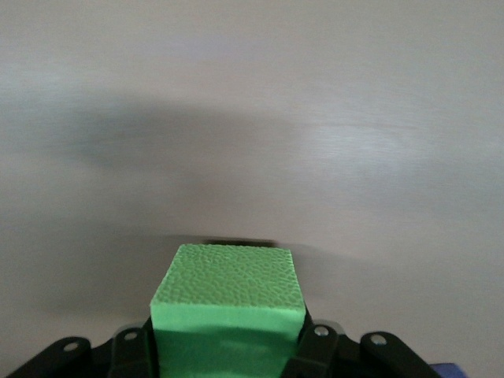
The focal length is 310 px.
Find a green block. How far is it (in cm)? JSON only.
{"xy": [228, 310], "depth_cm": 11.2}
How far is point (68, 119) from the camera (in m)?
0.169
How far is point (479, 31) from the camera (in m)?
0.164
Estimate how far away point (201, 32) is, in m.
0.162
